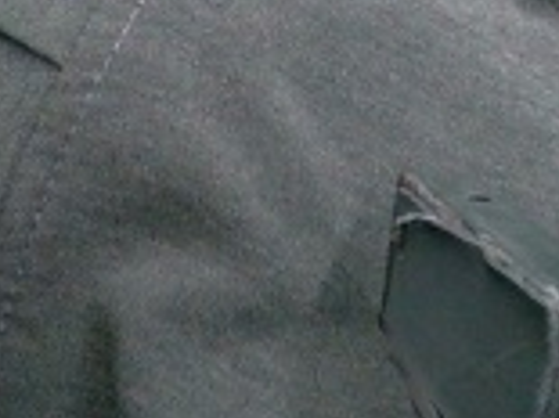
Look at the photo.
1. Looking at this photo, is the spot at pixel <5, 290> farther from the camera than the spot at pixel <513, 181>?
no
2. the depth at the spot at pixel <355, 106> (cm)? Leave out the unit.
13.2
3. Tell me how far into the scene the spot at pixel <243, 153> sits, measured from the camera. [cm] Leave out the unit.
12.0
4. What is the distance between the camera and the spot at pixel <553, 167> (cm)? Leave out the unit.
13.2
